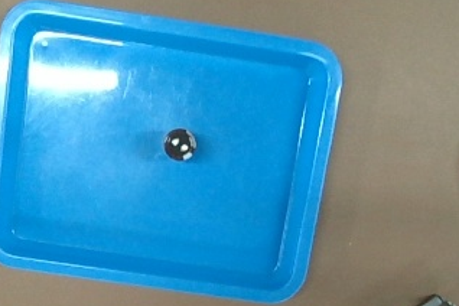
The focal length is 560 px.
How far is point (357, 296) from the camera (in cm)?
61.4
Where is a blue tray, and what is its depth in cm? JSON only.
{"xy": [9, 155], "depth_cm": 56.6}
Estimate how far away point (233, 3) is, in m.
0.560
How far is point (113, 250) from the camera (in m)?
0.597
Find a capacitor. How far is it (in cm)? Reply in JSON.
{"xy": [181, 146], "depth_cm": 52.7}
